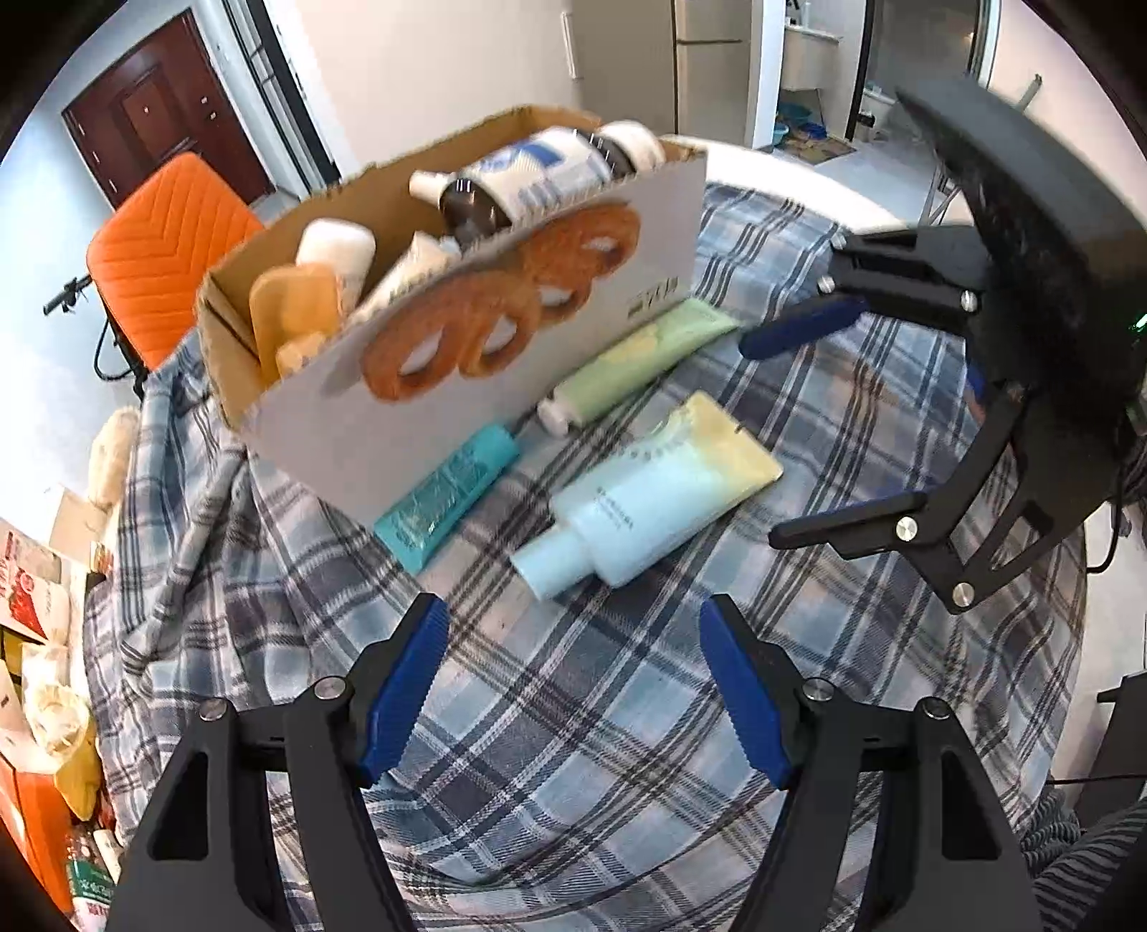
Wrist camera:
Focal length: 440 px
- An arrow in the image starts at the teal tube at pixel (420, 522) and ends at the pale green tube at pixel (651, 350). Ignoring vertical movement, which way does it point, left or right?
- Right.
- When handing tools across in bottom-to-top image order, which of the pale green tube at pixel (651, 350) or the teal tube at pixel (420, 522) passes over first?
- The teal tube.
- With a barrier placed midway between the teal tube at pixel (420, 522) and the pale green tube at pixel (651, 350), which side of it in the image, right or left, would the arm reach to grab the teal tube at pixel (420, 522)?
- Left.
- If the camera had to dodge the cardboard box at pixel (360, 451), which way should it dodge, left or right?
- Right.
